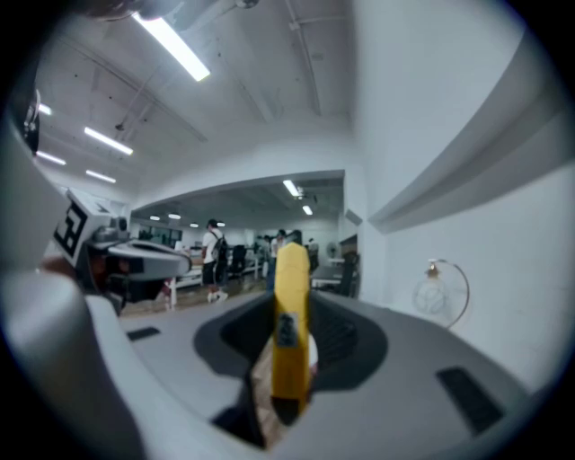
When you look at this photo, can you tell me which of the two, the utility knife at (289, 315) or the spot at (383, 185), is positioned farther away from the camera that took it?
The spot at (383, 185) is further.
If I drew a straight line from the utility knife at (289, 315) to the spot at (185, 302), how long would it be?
roughly 314.1cm
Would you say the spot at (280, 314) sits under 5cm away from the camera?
no
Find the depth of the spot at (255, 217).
Its depth is about 626.9cm.
